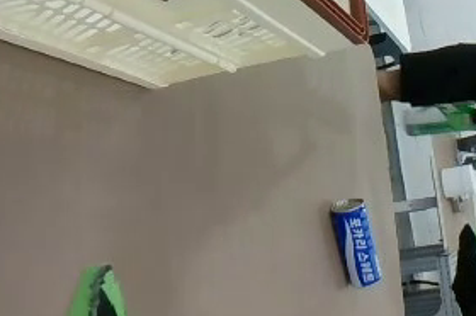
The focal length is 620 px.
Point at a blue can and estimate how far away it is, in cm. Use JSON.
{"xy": [347, 213], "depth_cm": 89.9}
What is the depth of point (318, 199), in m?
0.873
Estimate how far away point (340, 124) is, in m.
1.030
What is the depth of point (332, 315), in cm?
84.4
